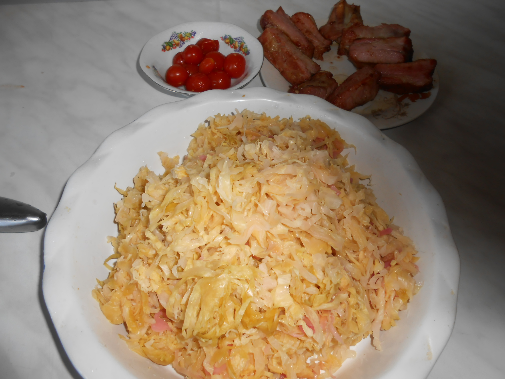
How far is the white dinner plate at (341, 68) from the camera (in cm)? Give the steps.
Opposite edges: (260, 79), (438, 89)
Actual size ≈ 24.1 cm
Size in the image = √((438 - 260)² + (89 - 79)²) = 178 px
Focal length ≈ 380 px
Distance = focal length · actual size / size in the image = 380 · 24.1 / 178 = 51.4 cm
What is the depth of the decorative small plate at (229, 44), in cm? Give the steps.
Opposite edges: (140, 66), (262, 47)
Actual size ≈ 16.4 cm
Size in the image = √((262 - 140)² + (66 - 47)²) = 123 px
Distance = focal length · actual size / size in the image = 380 · 16.4 / 123 = 50.7 cm
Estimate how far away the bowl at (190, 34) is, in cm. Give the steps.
Opposite edges: (140, 67), (262, 48)
Actual size ≈ 16.4 cm
Size in the image = √((262 - 140)² + (67 - 48)²) = 123 px
Distance = focal length · actual size / size in the image = 380 · 16.4 / 123 = 50.7 cm
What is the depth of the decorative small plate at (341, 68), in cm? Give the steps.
Opposite edges: (264, 57), (431, 105)
Actual size ≈ 23.4 cm
Size in the image = √((431 - 264)² + (105 - 57)²) = 174 px
Distance = focal length · actual size / size in the image = 380 · 23.4 / 174 = 51.1 cm
